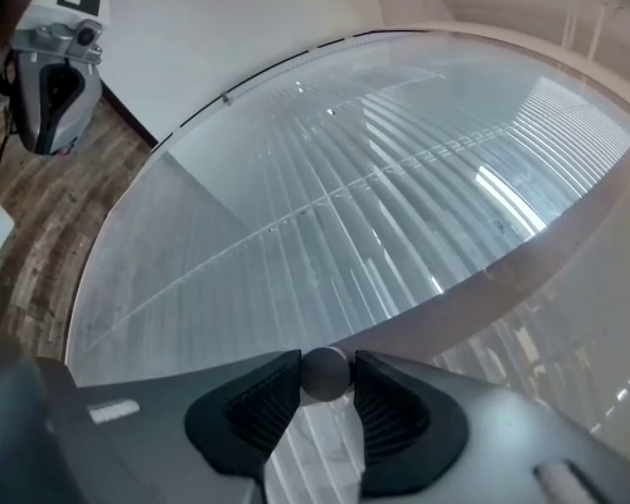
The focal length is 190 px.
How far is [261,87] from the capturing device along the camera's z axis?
639mm

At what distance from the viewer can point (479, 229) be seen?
12.6 cm

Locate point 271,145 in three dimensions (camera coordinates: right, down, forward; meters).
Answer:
(-0.080, -0.194, 0.323)

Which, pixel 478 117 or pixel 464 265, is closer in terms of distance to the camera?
pixel 464 265

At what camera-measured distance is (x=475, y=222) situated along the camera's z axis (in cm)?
13.0

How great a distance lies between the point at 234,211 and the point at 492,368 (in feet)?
1.07

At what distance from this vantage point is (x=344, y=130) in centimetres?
26.6

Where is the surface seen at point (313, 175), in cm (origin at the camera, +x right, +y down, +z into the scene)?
(-0.3, -9.8, 23.7)

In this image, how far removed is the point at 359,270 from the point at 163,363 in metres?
0.26

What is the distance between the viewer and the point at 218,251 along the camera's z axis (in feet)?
0.78

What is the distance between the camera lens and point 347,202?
0.636ft

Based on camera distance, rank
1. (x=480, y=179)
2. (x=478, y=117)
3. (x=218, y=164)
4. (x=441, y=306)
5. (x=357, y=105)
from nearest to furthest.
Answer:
(x=441, y=306), (x=480, y=179), (x=478, y=117), (x=357, y=105), (x=218, y=164)

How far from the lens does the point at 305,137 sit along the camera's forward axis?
29.3 centimetres

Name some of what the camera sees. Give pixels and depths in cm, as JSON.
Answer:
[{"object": "small round grey knob", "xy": [326, 374], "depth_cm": 9.5}]

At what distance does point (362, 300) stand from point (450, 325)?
0.212ft

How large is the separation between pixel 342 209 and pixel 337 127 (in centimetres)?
17.8

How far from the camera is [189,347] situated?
0.594 ft

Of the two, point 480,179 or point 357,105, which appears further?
point 357,105
